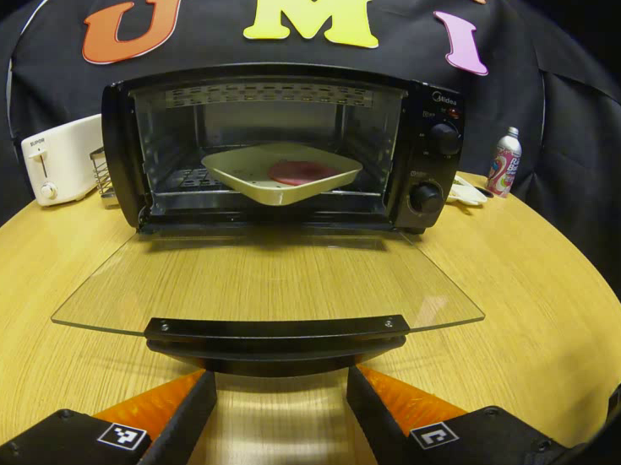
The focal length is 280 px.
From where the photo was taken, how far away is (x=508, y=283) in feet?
0.735

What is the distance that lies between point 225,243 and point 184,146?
0.568 ft

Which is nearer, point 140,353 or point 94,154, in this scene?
point 140,353

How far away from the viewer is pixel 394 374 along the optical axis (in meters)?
0.140

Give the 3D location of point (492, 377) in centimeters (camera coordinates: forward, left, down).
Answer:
(13.3, -13.4, 11.0)

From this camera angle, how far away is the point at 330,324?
0.115 metres

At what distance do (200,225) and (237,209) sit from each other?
38 millimetres

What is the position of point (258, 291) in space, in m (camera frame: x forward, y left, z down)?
(0.195, 0.039, 0.050)

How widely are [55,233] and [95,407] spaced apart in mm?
291

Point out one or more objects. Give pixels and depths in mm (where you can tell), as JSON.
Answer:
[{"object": "drink can", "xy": [504, 162], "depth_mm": 433}, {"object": "cream square plate", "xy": [280, 172]}, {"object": "black electric oven", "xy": [422, 162], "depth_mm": 218}, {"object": "white toaster", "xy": [62, 158]}]

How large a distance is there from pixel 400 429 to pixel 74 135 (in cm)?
52.0

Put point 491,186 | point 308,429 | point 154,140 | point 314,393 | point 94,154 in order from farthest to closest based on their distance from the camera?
point 491,186 → point 94,154 → point 154,140 → point 314,393 → point 308,429

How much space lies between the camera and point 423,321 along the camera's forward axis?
0.177 m

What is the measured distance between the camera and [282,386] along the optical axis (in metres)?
0.133

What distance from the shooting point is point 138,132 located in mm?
194

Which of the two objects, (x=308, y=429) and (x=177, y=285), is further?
(x=177, y=285)

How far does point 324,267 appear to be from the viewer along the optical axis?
225mm

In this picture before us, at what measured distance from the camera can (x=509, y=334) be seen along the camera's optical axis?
0.167m
